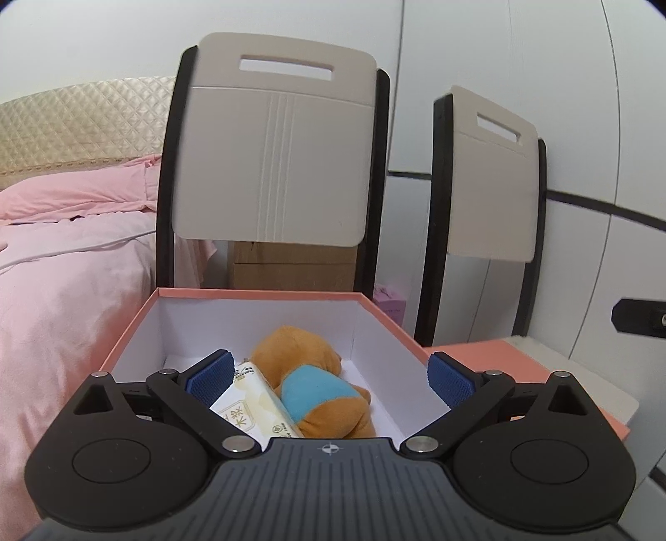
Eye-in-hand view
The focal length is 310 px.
**Depth order question: does the surface at (331, 407) come after the surface at (194, 208) going away from the camera? (yes/no)**
No

**How far into the scene is the surface at (586, 295), counting from the camera?**
It's roughly 510 millimetres from the lens.

**Looking at this photo, what's the depth of the surface at (177, 80)?**
I'd estimate 353 millimetres.

**Report the depth difference of the surface at (321, 31) with respect to the surface at (349, 79).**
That's about 661 millimetres.

